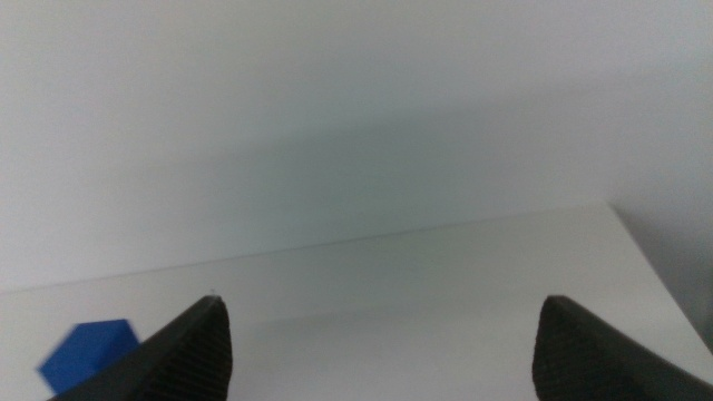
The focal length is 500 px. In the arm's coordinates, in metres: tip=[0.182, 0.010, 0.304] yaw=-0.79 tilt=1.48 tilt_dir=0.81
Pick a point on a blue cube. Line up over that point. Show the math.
Blue cube: at (90, 355)
Spot straight below the gripper: below the image
Offset right in the image ≈ -0.241 m
Offset up in the image ≈ 0.194 m
Image right, in the arm's axes = (cos(yaw), sin(yaw)) = (cos(-0.79), sin(-0.79)) = (0.704, -0.710)
Image up, in the arm's axes = (-sin(yaw), cos(yaw)) = (0.710, 0.704)
Move = offset right × image right + offset up × image up = -0.241 × (0.704, -0.710) + 0.194 × (0.710, 0.704) = (-0.032, 0.308) m
Goal = tip + move = (0.182, 0.010) + (-0.032, 0.308) = (0.150, 0.318) m
Distance to move = √((-0.032)² + 0.308²) = 0.310 m
Lined up before moving (within 0.02 m)? 0.310 ≥ 0.02, so no
